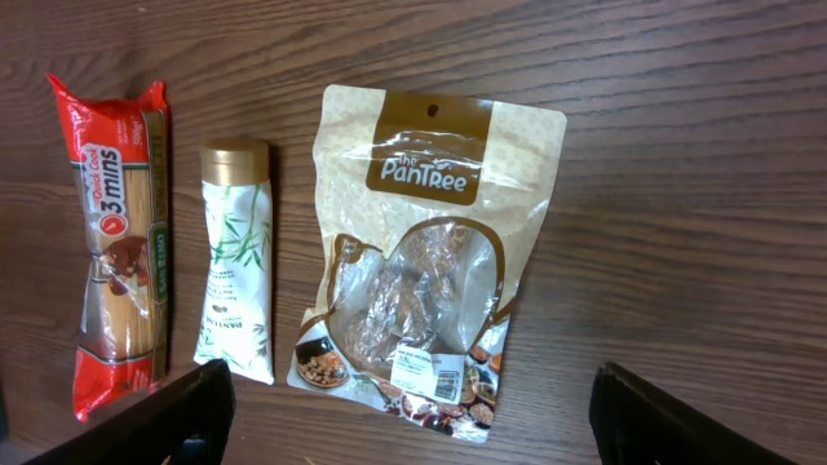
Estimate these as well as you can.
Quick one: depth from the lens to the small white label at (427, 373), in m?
Approximately 0.284 m.

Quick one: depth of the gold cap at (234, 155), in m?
Approximately 0.292 m.

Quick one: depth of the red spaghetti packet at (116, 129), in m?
Approximately 0.327 m.

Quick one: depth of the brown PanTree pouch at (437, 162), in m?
Approximately 0.259 m.

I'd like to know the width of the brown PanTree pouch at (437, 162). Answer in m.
Something like 0.141 m.

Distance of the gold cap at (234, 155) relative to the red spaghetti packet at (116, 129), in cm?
My estimate is 11.8 cm.

